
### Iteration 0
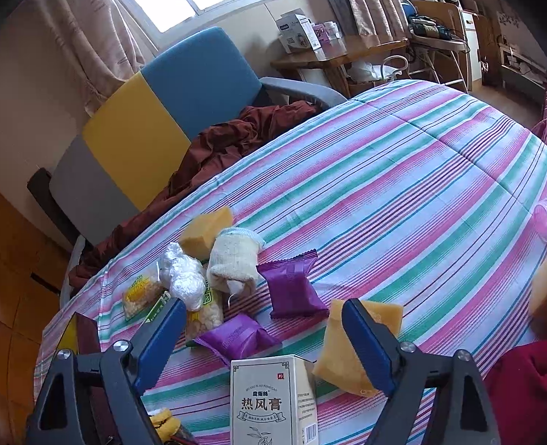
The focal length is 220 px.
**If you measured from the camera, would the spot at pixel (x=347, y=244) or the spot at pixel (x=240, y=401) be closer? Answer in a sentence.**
Out of the spot at pixel (x=347, y=244) and the spot at pixel (x=240, y=401), closest to the camera is the spot at pixel (x=240, y=401).

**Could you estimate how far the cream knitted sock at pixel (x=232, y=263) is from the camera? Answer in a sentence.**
The camera depth at the cream knitted sock at pixel (x=232, y=263) is 0.225 m.


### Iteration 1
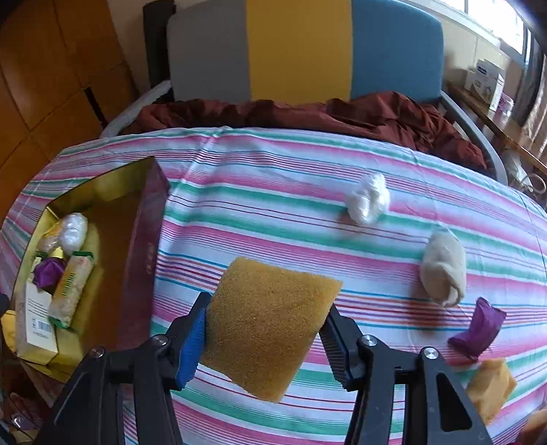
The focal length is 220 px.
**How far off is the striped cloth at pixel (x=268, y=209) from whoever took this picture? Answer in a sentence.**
The camera is separated from the striped cloth at pixel (x=268, y=209) by 0.254 m.

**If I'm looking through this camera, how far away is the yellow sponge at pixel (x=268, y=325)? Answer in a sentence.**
The camera's distance to the yellow sponge at pixel (x=268, y=325) comes out to 0.091 m.

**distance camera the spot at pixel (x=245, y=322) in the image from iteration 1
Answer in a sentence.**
The distance between the lens and the spot at pixel (x=245, y=322) in the image from iteration 1 is 0.094 m.

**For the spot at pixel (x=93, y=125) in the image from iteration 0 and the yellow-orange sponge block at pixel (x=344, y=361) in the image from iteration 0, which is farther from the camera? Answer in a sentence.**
Depth comparison of the spot at pixel (x=93, y=125) in the image from iteration 0 and the yellow-orange sponge block at pixel (x=344, y=361) in the image from iteration 0: the farther is the spot at pixel (x=93, y=125) in the image from iteration 0.

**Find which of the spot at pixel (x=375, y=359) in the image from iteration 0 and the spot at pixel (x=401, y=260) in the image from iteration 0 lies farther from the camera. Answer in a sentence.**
Between the spot at pixel (x=375, y=359) in the image from iteration 0 and the spot at pixel (x=401, y=260) in the image from iteration 0, the object deeper in the scene is the spot at pixel (x=401, y=260) in the image from iteration 0.

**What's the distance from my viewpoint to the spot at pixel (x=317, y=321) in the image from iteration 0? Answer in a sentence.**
The camera depth at the spot at pixel (x=317, y=321) in the image from iteration 0 is 0.189 m.

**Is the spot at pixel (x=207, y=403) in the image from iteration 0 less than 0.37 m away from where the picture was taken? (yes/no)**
yes

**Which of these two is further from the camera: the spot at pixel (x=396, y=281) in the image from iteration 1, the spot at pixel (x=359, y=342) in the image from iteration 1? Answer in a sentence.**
Comparing the spot at pixel (x=359, y=342) in the image from iteration 1 and the spot at pixel (x=396, y=281) in the image from iteration 1, the more distant object is the spot at pixel (x=396, y=281) in the image from iteration 1.

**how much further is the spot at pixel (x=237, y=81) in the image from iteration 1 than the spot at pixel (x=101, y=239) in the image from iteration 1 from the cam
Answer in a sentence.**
From the viewpoint, the spot at pixel (x=237, y=81) in the image from iteration 1 is farther than the spot at pixel (x=101, y=239) in the image from iteration 1 by approximately 0.512 m.

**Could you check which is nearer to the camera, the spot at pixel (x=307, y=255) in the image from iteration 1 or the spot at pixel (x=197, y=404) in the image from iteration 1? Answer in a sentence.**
Between the spot at pixel (x=307, y=255) in the image from iteration 1 and the spot at pixel (x=197, y=404) in the image from iteration 1, the one more in the foreground is the spot at pixel (x=197, y=404) in the image from iteration 1.

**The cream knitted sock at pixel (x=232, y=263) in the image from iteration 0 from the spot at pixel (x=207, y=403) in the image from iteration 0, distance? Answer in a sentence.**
A straight line from the cream knitted sock at pixel (x=232, y=263) in the image from iteration 0 to the spot at pixel (x=207, y=403) in the image from iteration 0 would be 0.156 m long.

